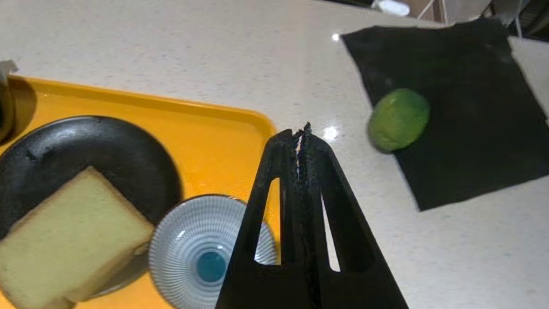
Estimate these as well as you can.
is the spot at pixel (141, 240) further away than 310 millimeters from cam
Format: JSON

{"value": true}

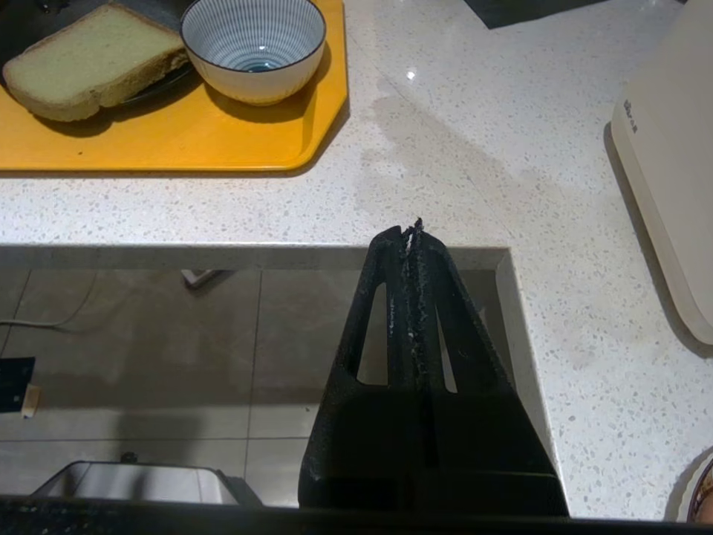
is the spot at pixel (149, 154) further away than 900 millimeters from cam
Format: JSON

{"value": false}

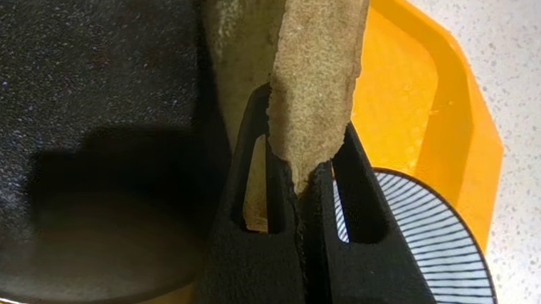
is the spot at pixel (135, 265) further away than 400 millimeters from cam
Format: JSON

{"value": false}

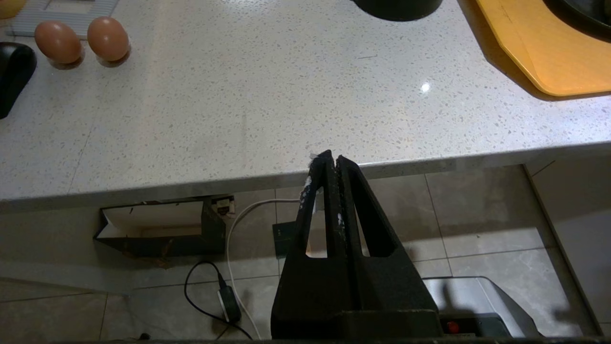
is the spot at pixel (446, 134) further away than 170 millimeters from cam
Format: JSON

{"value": true}

